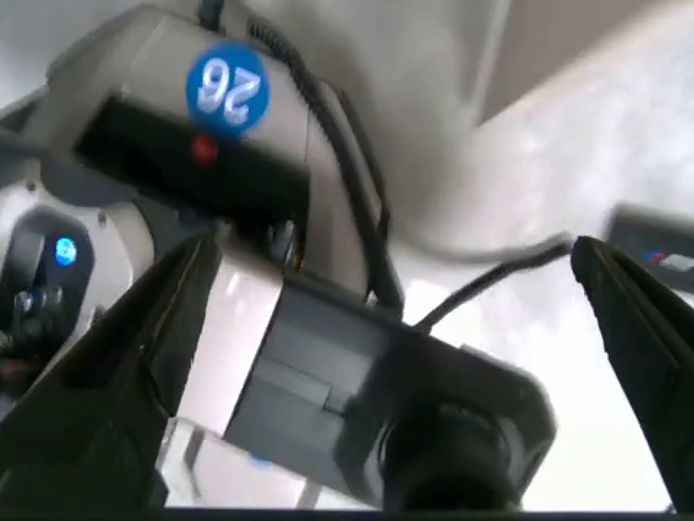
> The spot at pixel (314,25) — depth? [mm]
Estimated at 737 mm.
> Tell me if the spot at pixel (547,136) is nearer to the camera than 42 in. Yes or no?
yes
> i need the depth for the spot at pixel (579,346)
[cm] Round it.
I'd estimate 76 cm.
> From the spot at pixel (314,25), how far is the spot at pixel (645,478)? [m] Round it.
It's about 0.94 m.
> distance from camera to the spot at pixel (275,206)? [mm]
It's 550 mm away.
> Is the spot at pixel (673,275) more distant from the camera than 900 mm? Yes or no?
no
